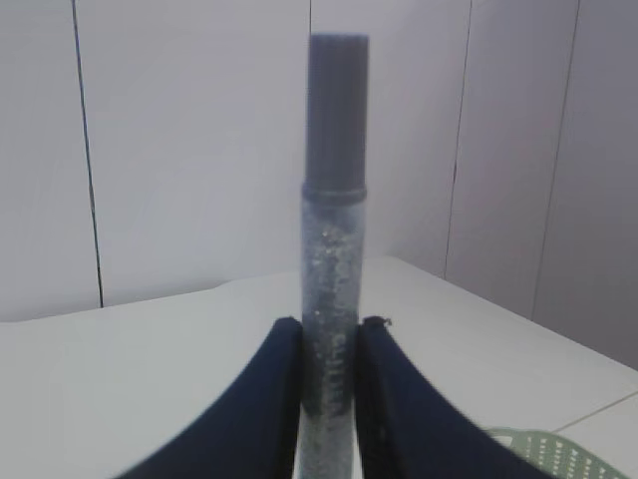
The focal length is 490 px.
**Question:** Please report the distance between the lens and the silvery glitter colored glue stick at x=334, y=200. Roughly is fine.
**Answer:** ~10 centimetres.

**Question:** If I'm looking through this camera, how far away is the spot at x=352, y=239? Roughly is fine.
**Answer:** ~10 centimetres.

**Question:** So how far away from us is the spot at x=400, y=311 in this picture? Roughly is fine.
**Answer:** ~85 centimetres.

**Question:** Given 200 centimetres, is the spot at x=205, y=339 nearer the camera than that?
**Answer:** Yes.

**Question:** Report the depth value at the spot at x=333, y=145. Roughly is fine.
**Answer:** ~9 centimetres.

